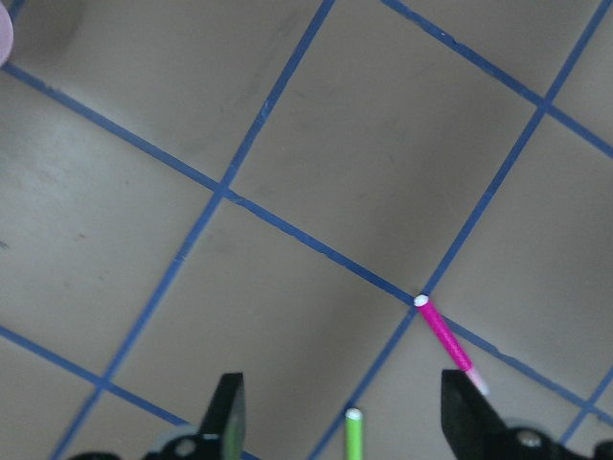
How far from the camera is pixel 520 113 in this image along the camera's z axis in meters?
0.446

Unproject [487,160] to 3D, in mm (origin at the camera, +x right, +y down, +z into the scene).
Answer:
(181, -70, 451)

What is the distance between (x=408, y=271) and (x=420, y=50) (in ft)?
0.722

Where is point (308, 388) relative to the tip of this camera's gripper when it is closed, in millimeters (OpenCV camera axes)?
(-11, 112, 318)

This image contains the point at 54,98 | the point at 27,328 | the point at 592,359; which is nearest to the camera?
the point at 54,98

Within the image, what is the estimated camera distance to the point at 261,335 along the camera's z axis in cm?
46.6

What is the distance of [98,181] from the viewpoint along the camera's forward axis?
43.3 centimetres

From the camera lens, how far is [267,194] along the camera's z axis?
444 millimetres

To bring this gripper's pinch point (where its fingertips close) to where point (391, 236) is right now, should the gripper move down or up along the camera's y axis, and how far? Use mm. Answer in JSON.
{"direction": "up", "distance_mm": 51}

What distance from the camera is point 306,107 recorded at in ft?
1.423

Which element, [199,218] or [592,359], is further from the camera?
[592,359]

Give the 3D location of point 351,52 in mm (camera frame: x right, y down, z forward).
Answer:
(41, -171, 428)

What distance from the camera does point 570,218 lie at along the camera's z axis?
0.465 meters

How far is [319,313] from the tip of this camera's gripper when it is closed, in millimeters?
307

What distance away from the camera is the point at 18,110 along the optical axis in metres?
0.419

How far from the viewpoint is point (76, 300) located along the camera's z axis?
449 mm

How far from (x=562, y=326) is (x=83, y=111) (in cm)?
53.9

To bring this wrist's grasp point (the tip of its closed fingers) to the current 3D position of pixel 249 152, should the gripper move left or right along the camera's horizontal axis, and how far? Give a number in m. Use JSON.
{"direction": "left", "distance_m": 0.070}

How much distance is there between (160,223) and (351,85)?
9.10 inches

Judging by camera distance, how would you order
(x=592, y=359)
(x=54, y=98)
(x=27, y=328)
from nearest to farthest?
(x=54, y=98) < (x=27, y=328) < (x=592, y=359)

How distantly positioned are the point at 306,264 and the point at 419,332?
0.142 meters

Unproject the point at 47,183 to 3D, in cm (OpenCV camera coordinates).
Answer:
(-25.3, -4.5, 43.0)

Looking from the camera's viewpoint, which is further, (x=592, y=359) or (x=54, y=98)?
(x=592, y=359)

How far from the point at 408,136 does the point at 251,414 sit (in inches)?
13.17

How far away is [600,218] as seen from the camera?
46.7 centimetres

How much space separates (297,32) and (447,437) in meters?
0.382
